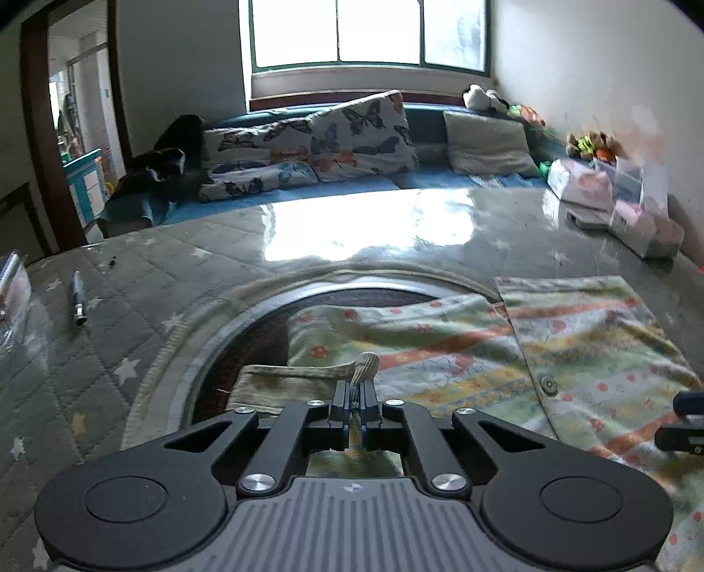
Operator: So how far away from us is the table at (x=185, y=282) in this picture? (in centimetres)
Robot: 29.6 cm or so.
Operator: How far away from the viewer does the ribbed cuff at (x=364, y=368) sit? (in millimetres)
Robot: Its depth is about 173 mm.
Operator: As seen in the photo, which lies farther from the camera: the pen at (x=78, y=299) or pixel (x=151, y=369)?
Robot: The pen at (x=78, y=299) is further.
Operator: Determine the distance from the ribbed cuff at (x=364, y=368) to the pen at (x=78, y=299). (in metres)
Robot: Estimated: 0.329 m.
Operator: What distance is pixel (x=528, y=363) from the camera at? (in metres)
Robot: Maybe 0.202 m.
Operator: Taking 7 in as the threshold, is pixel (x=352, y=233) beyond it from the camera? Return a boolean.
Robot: True
